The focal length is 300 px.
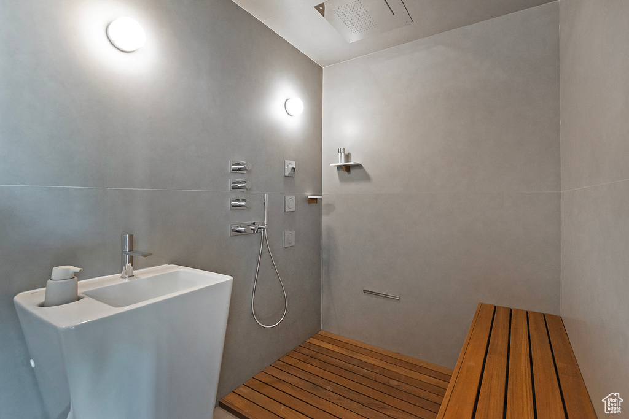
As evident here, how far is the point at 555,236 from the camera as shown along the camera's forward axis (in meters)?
1.67

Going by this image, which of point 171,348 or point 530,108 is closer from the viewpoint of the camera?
point 171,348

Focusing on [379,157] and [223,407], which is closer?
[223,407]

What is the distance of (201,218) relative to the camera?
1553 mm

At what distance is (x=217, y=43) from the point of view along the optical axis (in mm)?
1624

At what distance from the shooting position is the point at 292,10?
5.80 feet

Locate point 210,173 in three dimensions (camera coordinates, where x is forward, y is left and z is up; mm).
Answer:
(1590, 559, 191)

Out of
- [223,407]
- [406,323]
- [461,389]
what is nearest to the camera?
[461,389]

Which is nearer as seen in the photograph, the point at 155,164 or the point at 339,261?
the point at 155,164

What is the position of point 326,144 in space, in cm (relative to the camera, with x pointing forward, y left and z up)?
(249, -10, 55)

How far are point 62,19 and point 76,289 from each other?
0.95m

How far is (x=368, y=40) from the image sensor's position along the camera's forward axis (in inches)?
82.2

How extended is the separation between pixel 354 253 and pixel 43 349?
1879mm

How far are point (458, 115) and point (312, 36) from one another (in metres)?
1.12

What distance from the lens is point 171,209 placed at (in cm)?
142

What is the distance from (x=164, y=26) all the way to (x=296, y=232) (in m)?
1.45

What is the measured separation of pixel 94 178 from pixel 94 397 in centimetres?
76

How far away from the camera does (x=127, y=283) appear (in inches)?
45.1

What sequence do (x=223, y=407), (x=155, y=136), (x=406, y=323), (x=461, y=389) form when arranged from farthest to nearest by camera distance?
(x=406, y=323) > (x=223, y=407) > (x=155, y=136) > (x=461, y=389)

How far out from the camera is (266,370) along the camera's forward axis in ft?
6.42

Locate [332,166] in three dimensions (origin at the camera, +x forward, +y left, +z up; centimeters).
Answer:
(247, -15, 36)

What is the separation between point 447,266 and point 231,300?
55.6 inches

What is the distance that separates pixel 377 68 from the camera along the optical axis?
7.34 ft
